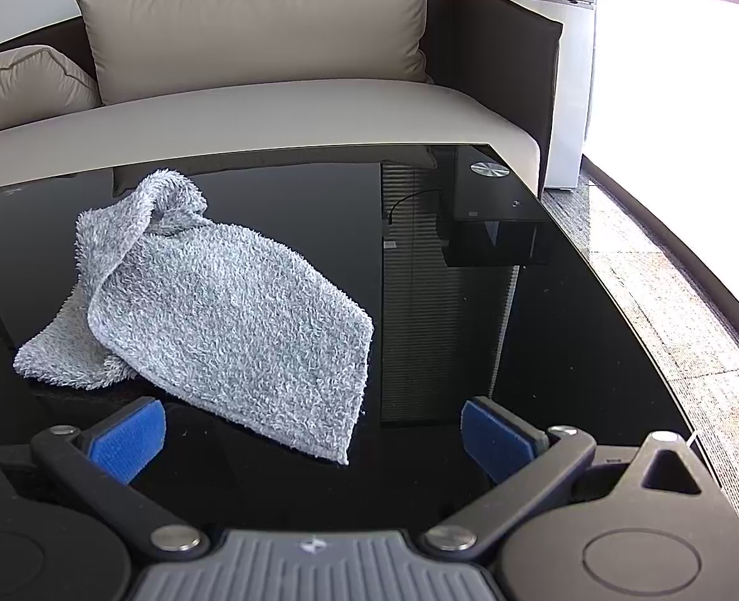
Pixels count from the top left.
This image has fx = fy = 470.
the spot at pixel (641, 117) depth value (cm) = 129
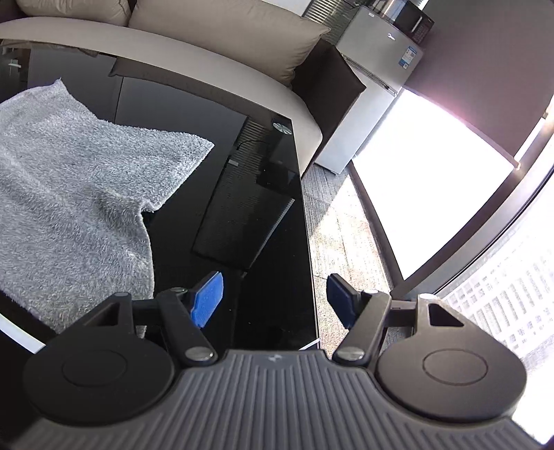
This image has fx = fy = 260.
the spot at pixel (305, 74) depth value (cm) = 115
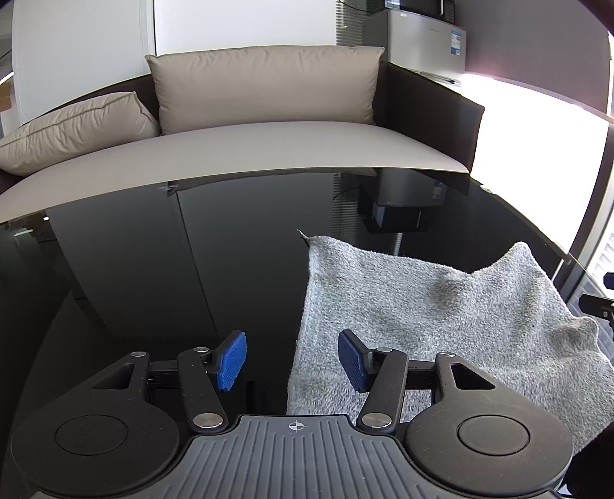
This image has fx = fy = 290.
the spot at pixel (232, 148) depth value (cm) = 74
